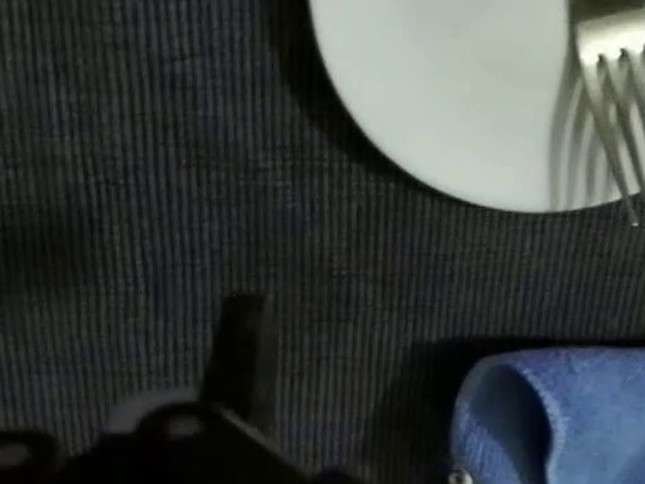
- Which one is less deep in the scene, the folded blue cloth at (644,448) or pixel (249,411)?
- pixel (249,411)
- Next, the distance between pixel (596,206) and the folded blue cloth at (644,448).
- around 78 mm
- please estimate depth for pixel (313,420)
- around 328 mm
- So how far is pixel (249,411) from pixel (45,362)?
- around 200 mm
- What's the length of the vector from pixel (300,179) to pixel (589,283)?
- around 99 mm
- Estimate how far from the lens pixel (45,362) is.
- around 311 mm
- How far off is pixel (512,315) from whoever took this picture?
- around 314 mm
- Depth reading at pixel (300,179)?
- around 290 mm
